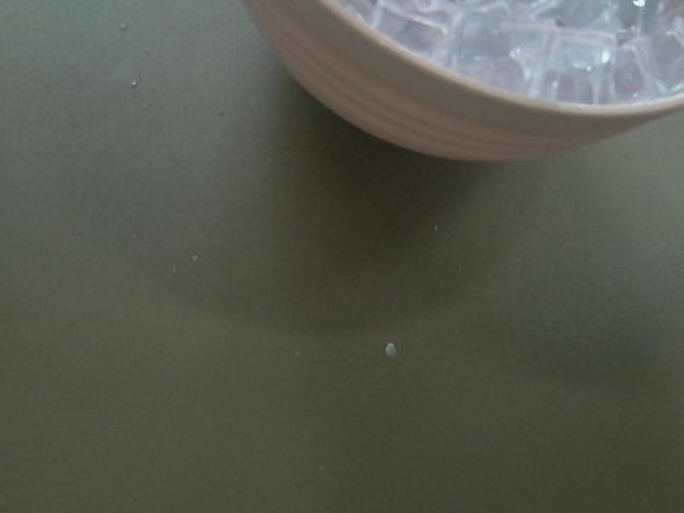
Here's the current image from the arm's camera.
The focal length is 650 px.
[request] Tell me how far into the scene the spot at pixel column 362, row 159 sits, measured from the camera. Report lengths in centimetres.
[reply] ~26.6 cm
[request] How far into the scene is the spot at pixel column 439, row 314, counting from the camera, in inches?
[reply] ~9.9 in
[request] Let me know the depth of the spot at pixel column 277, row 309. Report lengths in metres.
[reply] ~0.236 m
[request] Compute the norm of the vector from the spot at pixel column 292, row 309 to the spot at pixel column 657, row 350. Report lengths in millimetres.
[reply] ~150 mm
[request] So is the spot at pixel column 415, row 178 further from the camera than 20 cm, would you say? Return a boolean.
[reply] true
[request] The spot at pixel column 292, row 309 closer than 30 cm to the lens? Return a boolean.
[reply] true
